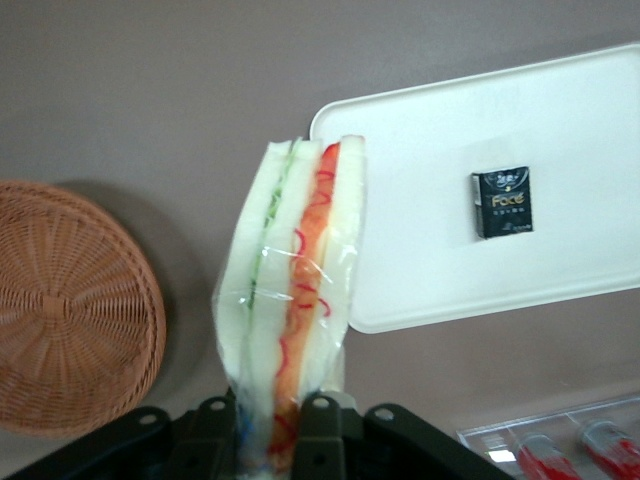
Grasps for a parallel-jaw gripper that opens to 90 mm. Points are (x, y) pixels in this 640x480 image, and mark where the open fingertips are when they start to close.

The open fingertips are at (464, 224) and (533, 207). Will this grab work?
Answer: Yes

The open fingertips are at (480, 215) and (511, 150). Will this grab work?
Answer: No

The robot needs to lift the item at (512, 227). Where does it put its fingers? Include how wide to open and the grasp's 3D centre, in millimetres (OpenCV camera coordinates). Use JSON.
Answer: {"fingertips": [[456, 199], [537, 195]], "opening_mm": 89, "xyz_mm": [194, -53, 429]}

